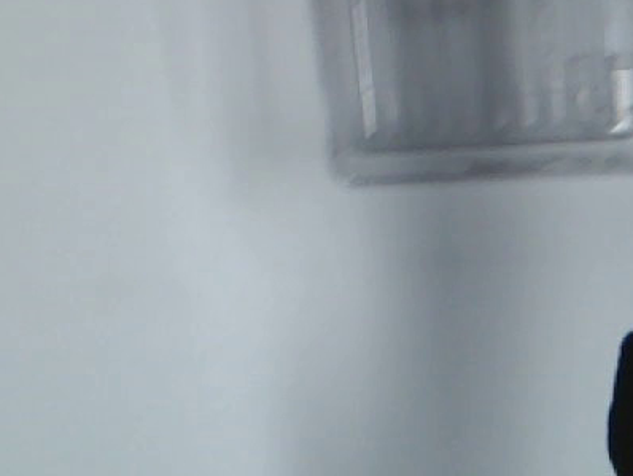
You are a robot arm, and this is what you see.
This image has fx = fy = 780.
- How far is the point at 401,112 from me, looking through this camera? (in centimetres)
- 32.3 cm
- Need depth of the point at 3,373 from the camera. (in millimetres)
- 347 mm
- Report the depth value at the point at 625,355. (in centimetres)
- 12.1 cm
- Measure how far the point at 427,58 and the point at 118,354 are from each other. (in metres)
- 0.182 m
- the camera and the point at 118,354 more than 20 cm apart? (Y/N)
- Y
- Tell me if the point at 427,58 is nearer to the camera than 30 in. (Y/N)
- Y
